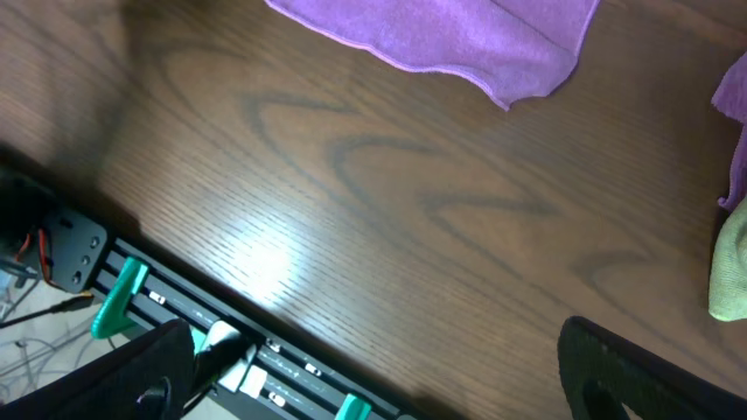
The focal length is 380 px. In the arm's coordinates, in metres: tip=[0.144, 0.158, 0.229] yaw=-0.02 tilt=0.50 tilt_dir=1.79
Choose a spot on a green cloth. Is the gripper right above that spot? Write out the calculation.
Green cloth: at (727, 293)
Spot straight below the gripper: (406, 264)
Error right in the picture ≈ 0.243 m
Error up in the picture ≈ -0.017 m
Picture right, in the arm's axes = (cos(yaw), sin(yaw)) = (cos(-0.02), sin(-0.02)) = (1.000, -0.020)
Picture up, in the arm's axes = (-sin(yaw), cos(yaw)) = (0.020, 1.000)
Move = error right × picture right + error up × picture up = 0.243 × (1.000, -0.020) + (-0.017) × (0.020, 1.000) = (0.243, -0.022) m
New position = tip + move = (0.144, 0.158) + (0.243, -0.022) = (0.387, 0.136) m
Distance to move = √(0.243² + (-0.022)²) = 0.244 m
Lined up (within 0.02 m)? 0.244 ≥ 0.02, so no
